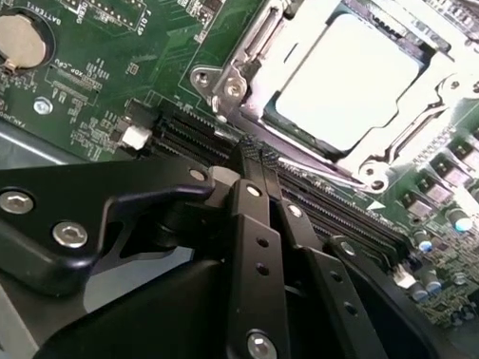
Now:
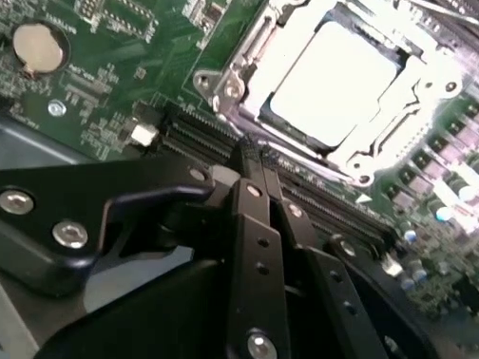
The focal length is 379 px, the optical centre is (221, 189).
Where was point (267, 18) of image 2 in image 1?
[273, 8]
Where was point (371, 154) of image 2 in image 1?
[386, 159]
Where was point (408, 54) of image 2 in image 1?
[433, 50]
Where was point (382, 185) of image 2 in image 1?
[397, 192]
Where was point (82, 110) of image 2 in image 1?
[70, 108]
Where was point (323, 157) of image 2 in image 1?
[333, 162]
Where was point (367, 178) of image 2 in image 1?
[381, 184]
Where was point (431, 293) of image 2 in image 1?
[445, 304]
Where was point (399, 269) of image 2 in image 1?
[412, 280]
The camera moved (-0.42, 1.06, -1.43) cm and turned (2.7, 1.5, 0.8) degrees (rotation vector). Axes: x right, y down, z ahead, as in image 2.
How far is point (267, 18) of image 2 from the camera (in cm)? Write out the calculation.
In image 1: (273, 8)
Lens distortion: small
Without the rotation = (273, 8) rotated by (-2.7, -1.5, -0.8) degrees = (260, 29)
Disparity in y = 29 − 18 = 11 px
Pixels from centre = 29 − 189 = -160 px
Depth = (focal length × move down − pixels from centre × move ahead) / disparity = (379 × 1.06 − (-160) × (-1.43)) / 11 = (401.74 − 228.8) / 11 = 172.94 / 11 = 15.7 cm
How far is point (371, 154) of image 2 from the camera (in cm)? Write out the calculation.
In image 1: (386, 159)
Lens distortion: small
Without the rotation = (386, 159) rotated by (-2.7, -1.5, -0.8) degrees = (374, 175)
Disparity in y = 175 − 154 = 21 px
Pixels from centre = 175 − 189 = -14 px
Depth = (focal length × move down − pixels from centre × move ahead) / disparity = (379 × 1.06 − (-14) × (-1.43)) / 21 = (401.74 − 20.02) / 21 = 381.72 / 21 = 18.2 cm
